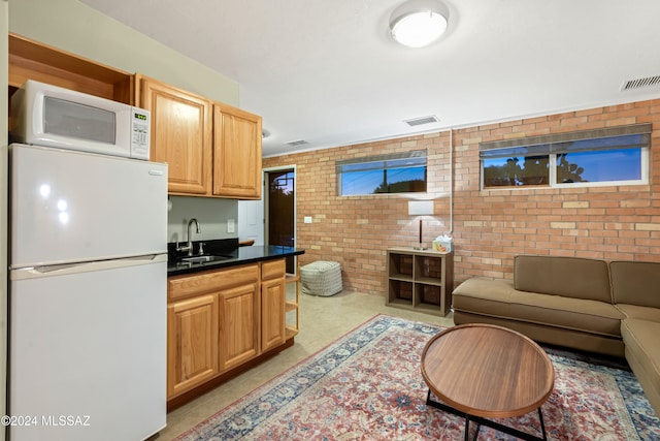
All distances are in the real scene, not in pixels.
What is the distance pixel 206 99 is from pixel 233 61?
0.40m

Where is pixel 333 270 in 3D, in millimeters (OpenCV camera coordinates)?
(56, 771, 4723)

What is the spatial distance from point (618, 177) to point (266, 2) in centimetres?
383

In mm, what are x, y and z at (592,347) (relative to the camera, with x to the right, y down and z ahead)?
(2188, 1057, 2527)

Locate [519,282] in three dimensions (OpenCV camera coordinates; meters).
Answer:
(2.03, 0.66, 3.24)

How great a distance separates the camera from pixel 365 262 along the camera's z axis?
4.83 meters

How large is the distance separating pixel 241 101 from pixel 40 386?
9.26ft

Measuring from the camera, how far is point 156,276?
65.5 inches

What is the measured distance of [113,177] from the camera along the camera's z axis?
1490 mm

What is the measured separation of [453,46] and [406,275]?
118 inches

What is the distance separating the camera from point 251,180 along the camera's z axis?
2703 millimetres

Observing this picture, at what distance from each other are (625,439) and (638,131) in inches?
116

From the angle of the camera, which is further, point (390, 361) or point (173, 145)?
point (390, 361)

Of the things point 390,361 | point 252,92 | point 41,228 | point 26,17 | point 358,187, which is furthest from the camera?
point 358,187

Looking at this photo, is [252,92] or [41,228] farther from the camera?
[252,92]

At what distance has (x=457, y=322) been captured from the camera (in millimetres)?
3203

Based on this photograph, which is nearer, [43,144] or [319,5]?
[43,144]

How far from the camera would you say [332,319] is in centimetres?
361

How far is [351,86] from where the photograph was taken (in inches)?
112

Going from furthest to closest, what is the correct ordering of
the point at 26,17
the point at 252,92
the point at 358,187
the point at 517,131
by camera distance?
the point at 358,187, the point at 517,131, the point at 252,92, the point at 26,17

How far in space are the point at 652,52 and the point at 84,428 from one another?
13.6 feet

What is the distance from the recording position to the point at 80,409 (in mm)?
1367

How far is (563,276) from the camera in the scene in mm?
3080
